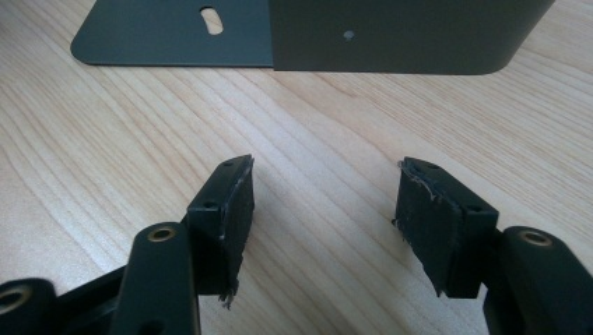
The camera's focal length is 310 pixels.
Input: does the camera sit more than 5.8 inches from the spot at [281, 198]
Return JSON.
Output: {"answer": false}
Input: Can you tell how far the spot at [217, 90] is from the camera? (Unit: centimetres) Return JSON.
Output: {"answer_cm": 13.8}
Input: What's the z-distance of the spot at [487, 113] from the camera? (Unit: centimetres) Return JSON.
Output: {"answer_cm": 13.1}
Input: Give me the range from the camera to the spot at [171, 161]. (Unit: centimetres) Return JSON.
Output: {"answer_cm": 12.0}
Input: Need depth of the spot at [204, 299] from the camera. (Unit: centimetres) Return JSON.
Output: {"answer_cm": 9.3}
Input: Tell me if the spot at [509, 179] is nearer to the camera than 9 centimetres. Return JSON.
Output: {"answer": false}
